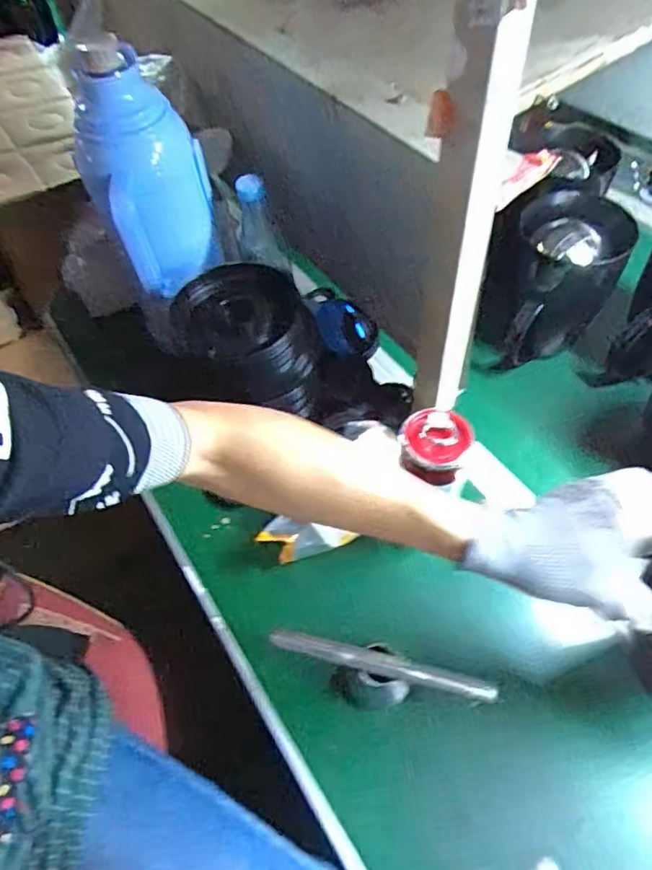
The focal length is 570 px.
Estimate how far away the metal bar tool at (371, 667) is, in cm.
51.4
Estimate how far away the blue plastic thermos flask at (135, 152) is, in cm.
59.9
